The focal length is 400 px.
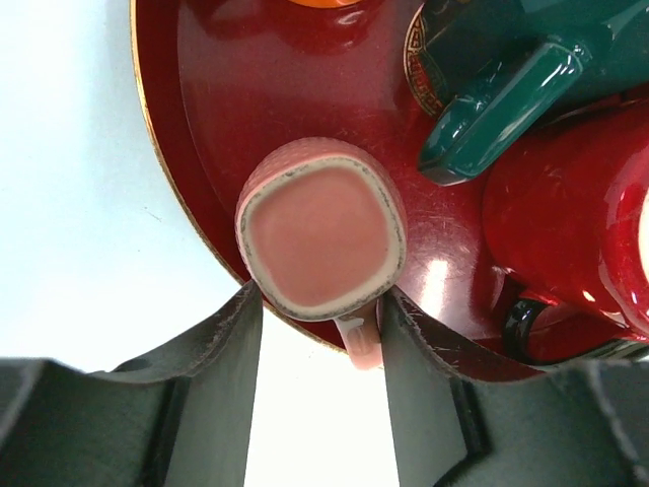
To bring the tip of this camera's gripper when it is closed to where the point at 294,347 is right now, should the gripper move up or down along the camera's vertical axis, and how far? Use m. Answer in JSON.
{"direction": "down", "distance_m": 0.037}

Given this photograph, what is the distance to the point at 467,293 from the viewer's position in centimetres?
19.8

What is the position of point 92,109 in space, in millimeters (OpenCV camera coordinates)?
(-110, -62, 187)

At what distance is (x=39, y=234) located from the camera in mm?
193

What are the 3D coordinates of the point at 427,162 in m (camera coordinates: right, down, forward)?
(0.041, -0.031, 0.159)

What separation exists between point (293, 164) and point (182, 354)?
0.06 metres

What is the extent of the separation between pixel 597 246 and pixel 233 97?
15.7cm

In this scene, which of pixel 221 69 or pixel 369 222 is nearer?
pixel 369 222

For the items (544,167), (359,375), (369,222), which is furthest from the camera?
(359,375)

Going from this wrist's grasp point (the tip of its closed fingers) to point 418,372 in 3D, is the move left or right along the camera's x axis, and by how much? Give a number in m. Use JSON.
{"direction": "right", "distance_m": 0.023}

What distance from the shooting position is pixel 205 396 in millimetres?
76

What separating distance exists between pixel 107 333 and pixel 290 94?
0.492ft

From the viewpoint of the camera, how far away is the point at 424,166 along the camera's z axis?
160 millimetres

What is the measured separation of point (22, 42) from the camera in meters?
0.18

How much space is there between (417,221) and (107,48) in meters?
0.17

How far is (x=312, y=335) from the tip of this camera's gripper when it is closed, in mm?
38

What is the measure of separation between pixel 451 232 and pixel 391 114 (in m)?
0.06

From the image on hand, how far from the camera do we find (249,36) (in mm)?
181

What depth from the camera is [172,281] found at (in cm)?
19.7

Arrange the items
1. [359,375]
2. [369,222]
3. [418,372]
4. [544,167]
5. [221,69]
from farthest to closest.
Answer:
[359,375]
[221,69]
[544,167]
[369,222]
[418,372]

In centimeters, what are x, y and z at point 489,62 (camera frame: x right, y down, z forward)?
(5.4, -5.9, 13.0)

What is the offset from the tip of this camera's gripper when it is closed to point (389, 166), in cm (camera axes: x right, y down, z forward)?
(3.2, -5.3, 4.1)

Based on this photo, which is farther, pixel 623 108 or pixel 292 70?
pixel 292 70

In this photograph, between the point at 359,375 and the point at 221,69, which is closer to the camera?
the point at 221,69

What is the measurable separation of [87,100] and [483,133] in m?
0.18

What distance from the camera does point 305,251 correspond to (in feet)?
0.39

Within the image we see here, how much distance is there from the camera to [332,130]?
0.615 ft
